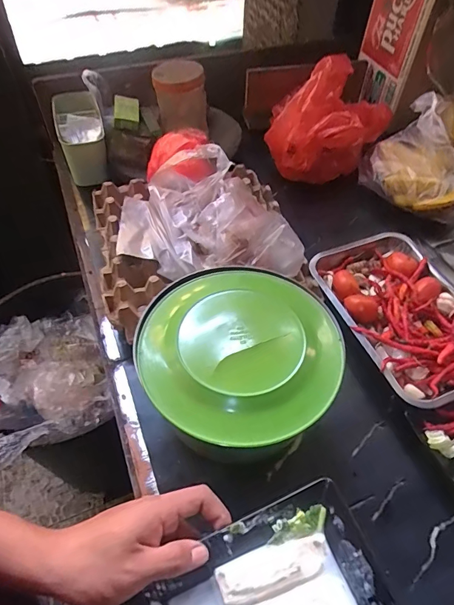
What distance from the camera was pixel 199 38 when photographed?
157.3 centimetres

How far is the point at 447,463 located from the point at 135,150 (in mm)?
765

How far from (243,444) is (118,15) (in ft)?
5.783

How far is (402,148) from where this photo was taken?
0.826 m

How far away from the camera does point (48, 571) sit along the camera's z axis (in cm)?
31.0

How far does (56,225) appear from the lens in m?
1.056

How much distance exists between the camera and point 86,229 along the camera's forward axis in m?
0.816

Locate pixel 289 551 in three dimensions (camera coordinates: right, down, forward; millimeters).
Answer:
(54, 213, 346)

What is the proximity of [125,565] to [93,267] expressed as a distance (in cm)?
52.8

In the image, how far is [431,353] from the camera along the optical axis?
571 millimetres

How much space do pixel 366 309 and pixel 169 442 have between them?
354mm

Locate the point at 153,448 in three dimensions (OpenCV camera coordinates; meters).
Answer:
(-0.095, 0.190, 0.526)

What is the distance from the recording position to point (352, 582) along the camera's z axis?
33.5 cm

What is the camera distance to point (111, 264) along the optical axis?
0.645 metres

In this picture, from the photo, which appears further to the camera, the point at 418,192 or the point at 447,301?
the point at 418,192

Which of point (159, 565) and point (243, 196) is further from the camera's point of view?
point (243, 196)

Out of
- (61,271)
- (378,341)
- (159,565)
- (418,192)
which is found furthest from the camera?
(61,271)

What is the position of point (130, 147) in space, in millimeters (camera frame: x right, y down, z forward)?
(-197, -319, 831)

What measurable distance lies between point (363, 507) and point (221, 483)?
174 mm

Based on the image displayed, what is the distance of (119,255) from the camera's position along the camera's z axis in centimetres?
63.7

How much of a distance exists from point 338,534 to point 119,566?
0.182m

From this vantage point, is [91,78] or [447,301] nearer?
[447,301]

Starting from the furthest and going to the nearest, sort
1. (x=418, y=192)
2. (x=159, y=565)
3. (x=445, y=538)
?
1. (x=418, y=192)
2. (x=445, y=538)
3. (x=159, y=565)
